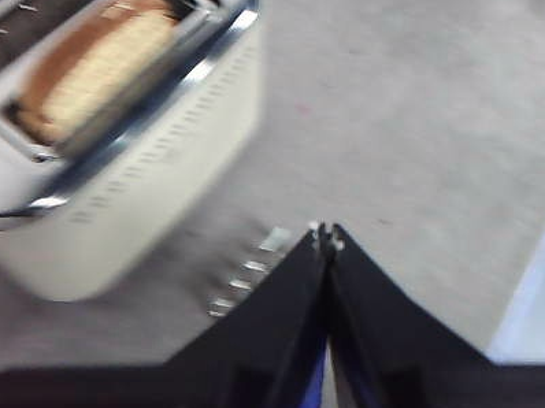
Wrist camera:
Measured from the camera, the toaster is 36.2 cm away.
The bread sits 34.9 cm from the camera.
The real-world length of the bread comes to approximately 11.0 cm.
